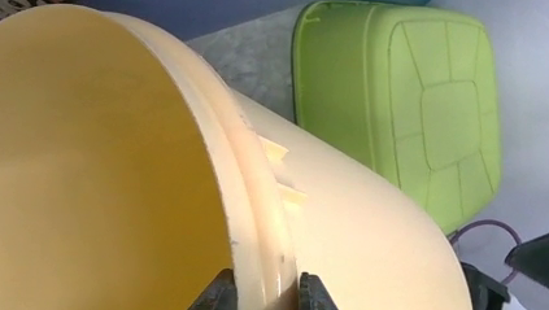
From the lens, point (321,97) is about 51.5 cm away.
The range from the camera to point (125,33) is 18.3 cm.
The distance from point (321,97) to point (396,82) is 6.9 cm.
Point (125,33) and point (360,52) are 34.3 cm apart.
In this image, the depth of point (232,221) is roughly 13.4 cm.
